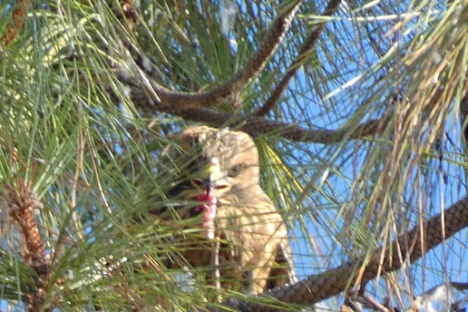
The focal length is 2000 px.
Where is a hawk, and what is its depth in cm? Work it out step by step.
Location: (229, 210)
Edges: (197, 126), (259, 291)
Apparent span = sqrt((259 - 197)^2 + (291 - 126)^2) = 176 px
True span ≈ 28.9 cm
Distance from the camera = focal length * true span / apparent span = 2000 * 28.9 / 176 = 328.4 cm
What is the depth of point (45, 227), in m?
2.474
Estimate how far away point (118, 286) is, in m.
2.502
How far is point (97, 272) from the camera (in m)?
2.475
